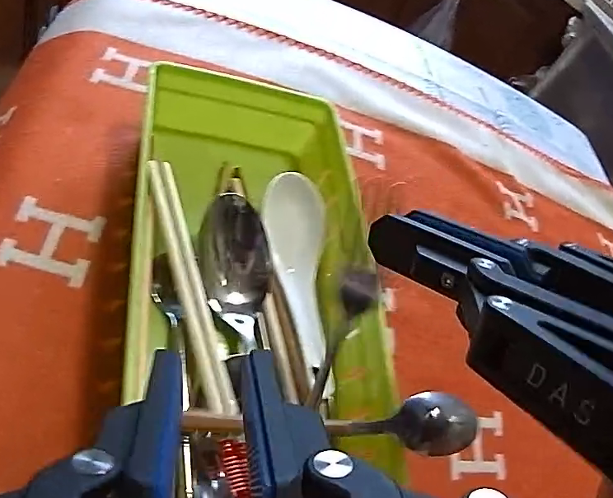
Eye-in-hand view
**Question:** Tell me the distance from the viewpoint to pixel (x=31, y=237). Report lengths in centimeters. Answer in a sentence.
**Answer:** The camera is separated from pixel (x=31, y=237) by 22.4 centimeters.

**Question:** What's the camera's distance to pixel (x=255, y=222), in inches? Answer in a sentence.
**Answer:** Pixel (x=255, y=222) appears at a camera distance of 10.0 inches.

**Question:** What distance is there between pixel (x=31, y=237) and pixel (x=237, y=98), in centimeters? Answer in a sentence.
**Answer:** A string stretched from pixel (x=31, y=237) to pixel (x=237, y=98) would measure 14.8 centimeters.

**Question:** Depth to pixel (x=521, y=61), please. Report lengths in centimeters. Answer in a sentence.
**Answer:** The distance between the lens and pixel (x=521, y=61) is 118.1 centimeters.

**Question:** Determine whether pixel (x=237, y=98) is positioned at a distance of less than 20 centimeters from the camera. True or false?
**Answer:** False

